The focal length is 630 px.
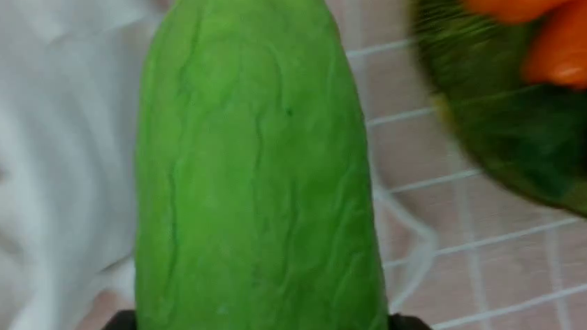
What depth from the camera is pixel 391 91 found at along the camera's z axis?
36.7 cm

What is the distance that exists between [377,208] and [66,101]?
18.9 cm

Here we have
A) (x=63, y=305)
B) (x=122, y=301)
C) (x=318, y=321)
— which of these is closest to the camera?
(x=318, y=321)

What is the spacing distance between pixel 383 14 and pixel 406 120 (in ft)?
0.20

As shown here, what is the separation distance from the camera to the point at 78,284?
9.00 inches

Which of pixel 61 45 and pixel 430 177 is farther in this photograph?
pixel 430 177

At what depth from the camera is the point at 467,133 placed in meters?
0.35

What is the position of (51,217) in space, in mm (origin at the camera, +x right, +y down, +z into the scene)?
(-83, 18, 212)

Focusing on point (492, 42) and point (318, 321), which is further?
point (492, 42)

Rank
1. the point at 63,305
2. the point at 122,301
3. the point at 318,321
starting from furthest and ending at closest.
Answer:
the point at 122,301
the point at 63,305
the point at 318,321

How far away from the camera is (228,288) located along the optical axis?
8.9 centimetres

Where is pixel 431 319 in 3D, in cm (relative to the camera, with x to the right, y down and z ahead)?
(7.7, 8.7, 35.7)

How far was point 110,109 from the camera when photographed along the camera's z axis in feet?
0.79

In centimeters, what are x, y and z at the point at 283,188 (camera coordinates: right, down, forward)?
(-0.2, 0.3, 9.4)

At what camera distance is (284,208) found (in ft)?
0.30

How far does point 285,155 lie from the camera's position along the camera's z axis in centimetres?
9.5

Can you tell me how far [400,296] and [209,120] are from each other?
0.28 meters

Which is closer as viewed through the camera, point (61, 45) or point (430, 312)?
point (61, 45)

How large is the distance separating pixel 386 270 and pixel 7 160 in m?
0.22

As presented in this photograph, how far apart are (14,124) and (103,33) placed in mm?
64

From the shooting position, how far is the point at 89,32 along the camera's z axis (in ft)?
0.83

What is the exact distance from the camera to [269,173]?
3.67 inches
